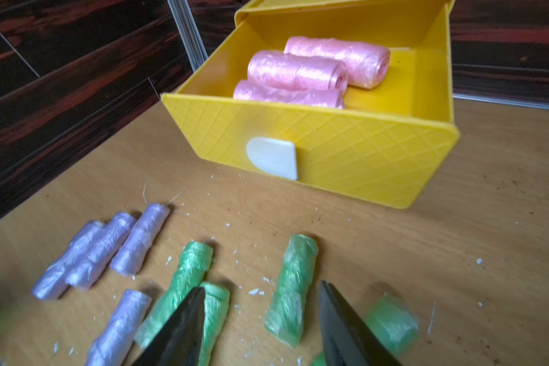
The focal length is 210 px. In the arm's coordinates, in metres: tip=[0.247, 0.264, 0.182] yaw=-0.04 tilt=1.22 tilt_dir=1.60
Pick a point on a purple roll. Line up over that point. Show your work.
Purple roll: pixel (126, 263)
Where the gripper would land: (286, 345)
Gap right in the image: about -0.212 m
Gap up in the image: about 0.087 m
Image right, in the arm's axes = (cos(yaw), sin(yaw)) = (cos(-0.04), sin(-0.04)) = (0.999, -0.040)
Image up, in the arm's axes = (-sin(yaw), cos(yaw)) = (0.040, 0.999)
Move = gap right * image right + gap up * image up = -0.212 * (0.999, -0.040) + 0.087 * (0.040, 0.999) = (-0.208, 0.095) m
Goal = tip + move = (0.247, 0.264) + (-0.208, 0.095) = (0.039, 0.359) m
Distance to move = sqrt((-0.208)^2 + 0.095^2) = 0.229 m
Lined up to begin with (within 0.02 m)? 0.229 >= 0.02, so no
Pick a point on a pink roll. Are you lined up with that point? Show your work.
Pink roll: pixel (278, 70)
Where the gripper would land: (286, 345)
Gap right in the image: about 0.024 m (measured parallel to the ground, though from here the point appears left of the landing spot)
Gap up in the image: about 0.183 m
Image right, in the arm's axes = (cos(yaw), sin(yaw)) = (cos(-0.04), sin(-0.04)) = (0.999, -0.040)
Image up, in the arm's axes = (-sin(yaw), cos(yaw)) = (0.040, 0.999)
Move = gap right * image right + gap up * image up = 0.024 * (0.999, -0.040) + 0.183 * (0.040, 0.999) = (0.031, 0.182) m
Goal = tip + move = (0.247, 0.264) + (0.031, 0.182) = (0.278, 0.446) m
Distance to move = sqrt(0.031^2 + 0.182^2) = 0.185 m
Lined up (within 0.02 m)? 0.185 >= 0.02, so no
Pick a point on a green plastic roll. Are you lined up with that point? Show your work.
Green plastic roll: pixel (285, 312)
Where the gripper would land: (286, 345)
Gap right in the image: about 0.002 m
Gap up in the image: about 0.024 m
Image right, in the arm's axes = (cos(yaw), sin(yaw)) = (cos(-0.04), sin(-0.04)) = (0.999, -0.040)
Image up, in the arm's axes = (-sin(yaw), cos(yaw)) = (0.040, 0.999)
Move = gap right * image right + gap up * image up = 0.002 * (0.999, -0.040) + 0.024 * (0.040, 0.999) = (0.003, 0.024) m
Goal = tip + move = (0.247, 0.264) + (0.003, 0.024) = (0.250, 0.288) m
Distance to move = sqrt(0.003^2 + 0.024^2) = 0.024 m
Lined up (within 0.02 m)? 0.024 >= 0.02, so no
